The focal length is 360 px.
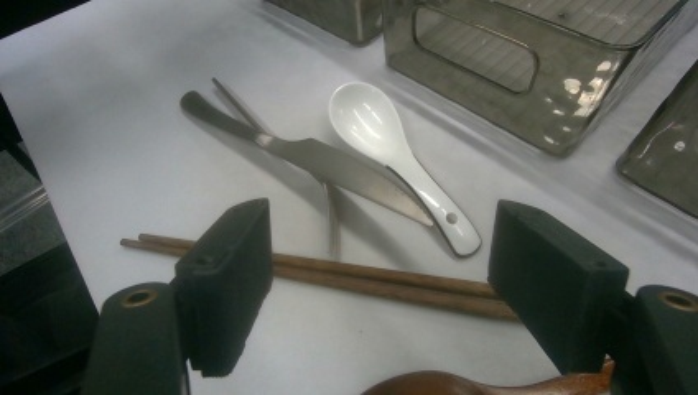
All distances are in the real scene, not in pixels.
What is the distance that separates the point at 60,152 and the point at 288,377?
25.5 centimetres

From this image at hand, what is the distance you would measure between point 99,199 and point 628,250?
0.321 metres

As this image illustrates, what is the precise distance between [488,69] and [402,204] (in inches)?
4.05

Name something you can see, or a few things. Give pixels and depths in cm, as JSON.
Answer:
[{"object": "white spoon", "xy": [371, 124], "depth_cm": 23.2}, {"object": "steel knife", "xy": [330, 165], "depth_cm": 19.9}, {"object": "thin metal utensil", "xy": [330, 223], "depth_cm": 21.0}]

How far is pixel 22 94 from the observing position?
1.064 feet

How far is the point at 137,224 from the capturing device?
230 millimetres

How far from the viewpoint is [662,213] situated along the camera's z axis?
0.615ft

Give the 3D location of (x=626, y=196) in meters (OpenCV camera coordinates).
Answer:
(0.153, -0.001, 0.195)

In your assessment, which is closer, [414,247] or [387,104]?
[414,247]

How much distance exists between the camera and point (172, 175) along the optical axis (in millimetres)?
249

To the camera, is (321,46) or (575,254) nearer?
(575,254)

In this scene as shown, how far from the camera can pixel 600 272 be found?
65mm

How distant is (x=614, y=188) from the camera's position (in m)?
0.199

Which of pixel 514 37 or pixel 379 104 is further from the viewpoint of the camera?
pixel 379 104

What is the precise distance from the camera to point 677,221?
0.605 feet

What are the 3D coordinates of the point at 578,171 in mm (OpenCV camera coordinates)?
(134, -15, 208)

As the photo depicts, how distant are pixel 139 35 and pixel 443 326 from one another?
15.19 inches

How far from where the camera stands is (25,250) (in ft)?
3.478
